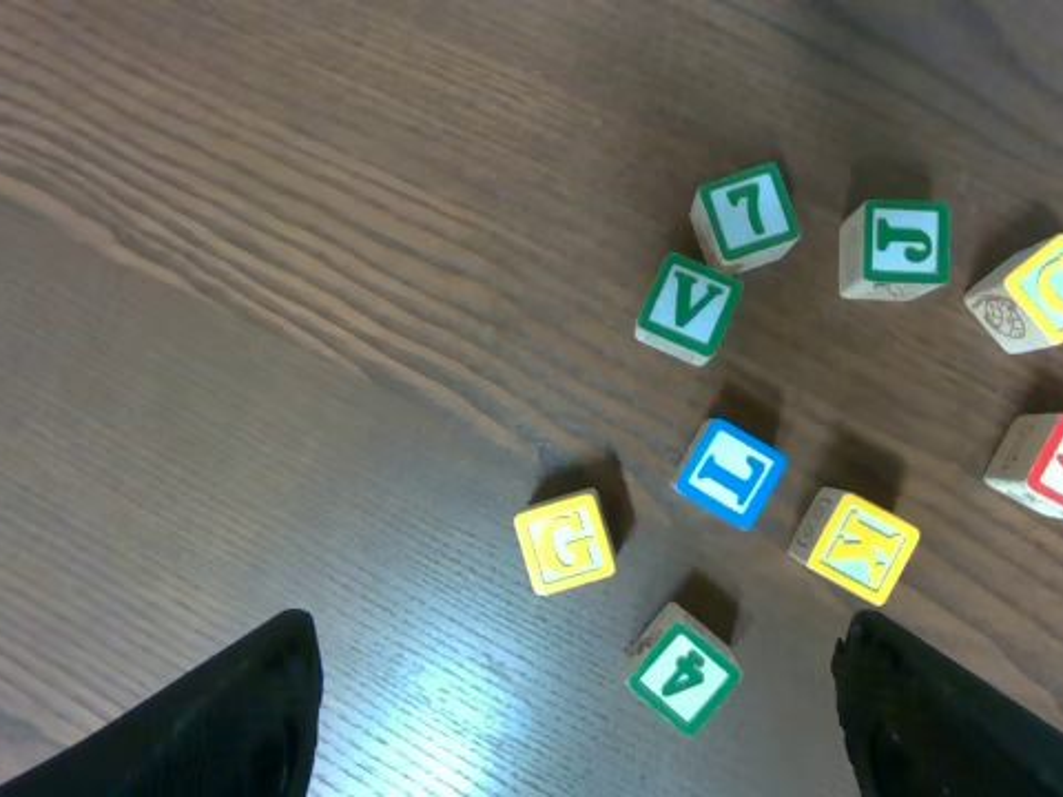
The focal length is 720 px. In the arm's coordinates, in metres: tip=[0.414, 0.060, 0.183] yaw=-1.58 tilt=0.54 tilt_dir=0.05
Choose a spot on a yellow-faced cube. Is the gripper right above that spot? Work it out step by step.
Yellow-faced cube: pixel (563, 541)
Going straight down, the gripper lands at: (585, 533)
Offset right in the picture ~ -0.008 m
Offset up in the picture ~ -0.003 m
Picture right, in the arm's axes = (cos(yaw), sin(yaw)) = (cos(-1.58), sin(-1.58)) = (-0.009, -1.000)
Picture up, in the arm's axes = (-sin(yaw), cos(yaw)) = (1.000, -0.009)
Move = offset right * picture right + offset up * picture up = -0.008 * (-0.009, -1.000) + (-0.003) * (1.000, -0.009) = (-0.003, 0.008) m
Goal = tip + move = (0.414, 0.060) + (-0.003, 0.008) = (0.411, 0.068) m
Length of the move = sqrt((-0.003)**2 + 0.008**2) = 0.009 m
Lined up (within 0.02 m)? 0.009 < 0.02, so yes
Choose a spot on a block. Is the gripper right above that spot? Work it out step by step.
Block: pixel (855, 543)
Going straight down, the gripper lands at: (585, 533)
Offset right in the picture ~ 0.094 m
Offset up in the picture ~ -0.002 m
Picture right, in the arm's axes = (cos(yaw), sin(yaw)) = (cos(-1.58), sin(-1.58)) = (-0.009, -1.000)
Picture up, in the arm's axes = (-sin(yaw), cos(yaw)) = (1.000, -0.009)
Move = offset right * picture right + offset up * picture up = 0.094 * (-0.009, -1.000) + (-0.002) * (1.000, -0.009) = (-0.003, -0.094) m
Goal = tip + move = (0.414, 0.060) + (-0.003, -0.094) = (0.411, -0.034) m
Length of the move = sqrt((-0.003)**2 + (-0.094)**2) = 0.094 m
Lined up (within 0.02 m)? 0.094 >= 0.02, so no
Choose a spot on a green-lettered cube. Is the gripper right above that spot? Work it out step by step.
Green-lettered cube: pixel (893, 240)
Going straight down, the gripper lands at: (585, 533)
Offset right in the picture ~ 0.109 m
Offset up in the picture ~ 0.104 m
Picture right, in the arm's axes = (cos(yaw), sin(yaw)) = (cos(-1.58), sin(-1.58)) = (-0.009, -1.000)
Picture up, in the arm's axes = (-sin(yaw), cos(yaw)) = (1.000, -0.009)
Move = offset right * picture right + offset up * picture up = 0.109 * (-0.009, -1.000) + 0.104 * (1.000, -0.009) = (0.103, -0.110) m
Goal = tip + move = (0.414, 0.060) + (0.103, -0.110) = (0.517, -0.050) m
Length of the move = sqrt(0.103**2 + (-0.110)**2) = 0.151 m
Lined up (within 0.02 m)? 0.151 >= 0.02, so no
